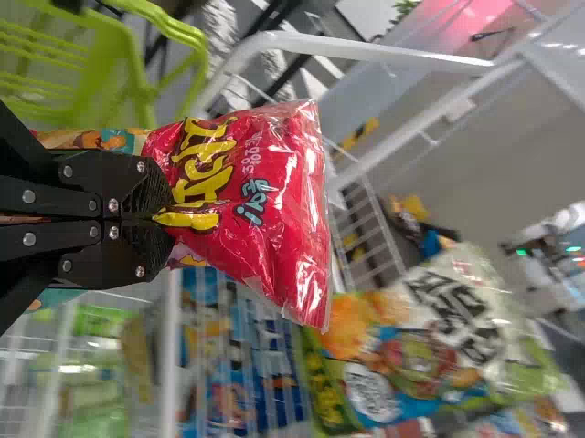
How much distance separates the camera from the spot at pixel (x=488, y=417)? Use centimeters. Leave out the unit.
29.8
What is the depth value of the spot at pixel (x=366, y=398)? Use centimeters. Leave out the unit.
32.0
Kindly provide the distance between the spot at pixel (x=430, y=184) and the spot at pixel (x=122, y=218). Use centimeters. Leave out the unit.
169.9
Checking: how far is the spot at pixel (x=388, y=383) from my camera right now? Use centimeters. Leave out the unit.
32.2
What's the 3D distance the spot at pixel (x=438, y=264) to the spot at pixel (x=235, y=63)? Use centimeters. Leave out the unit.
30.8
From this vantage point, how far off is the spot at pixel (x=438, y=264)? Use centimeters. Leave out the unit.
39.1
